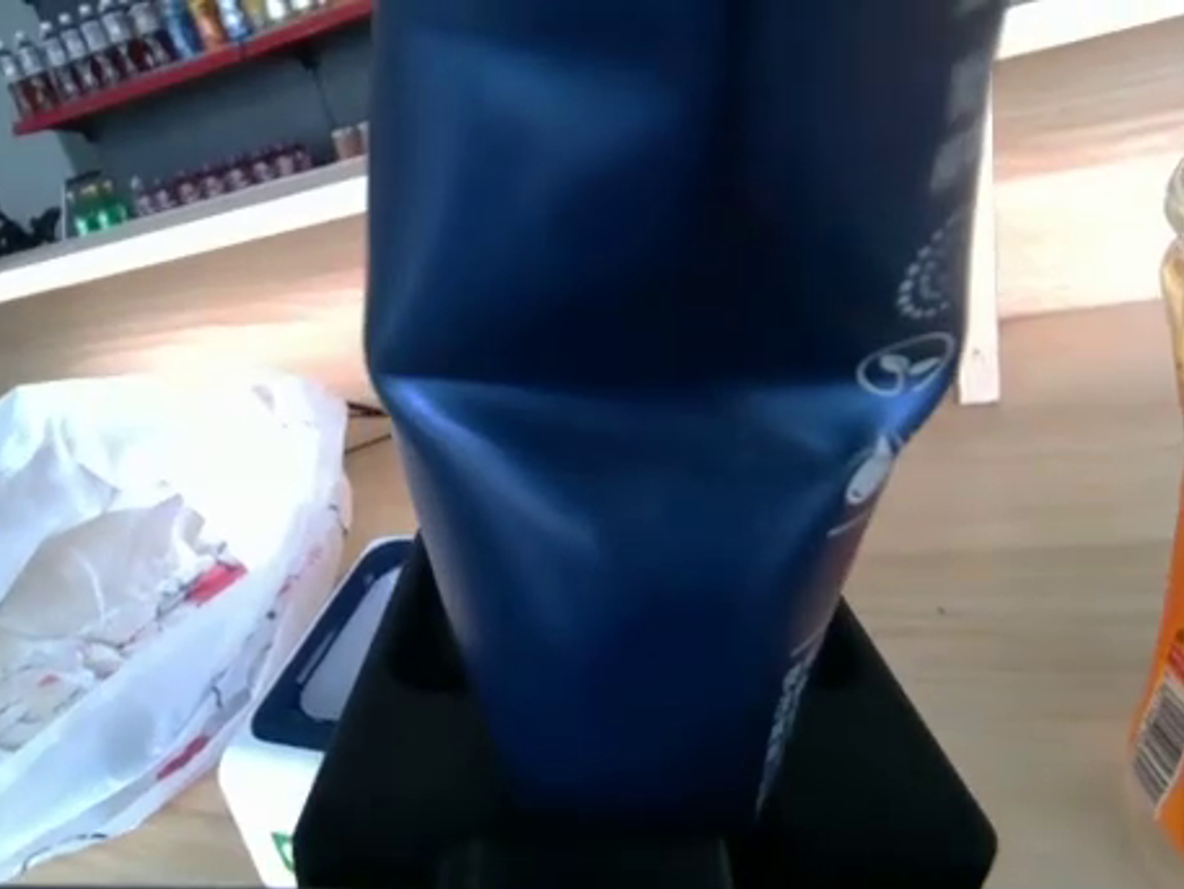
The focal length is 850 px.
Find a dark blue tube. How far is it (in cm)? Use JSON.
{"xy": [672, 169], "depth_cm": 4.4}
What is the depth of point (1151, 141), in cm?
41.6
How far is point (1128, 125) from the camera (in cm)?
41.5
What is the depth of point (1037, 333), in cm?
46.1
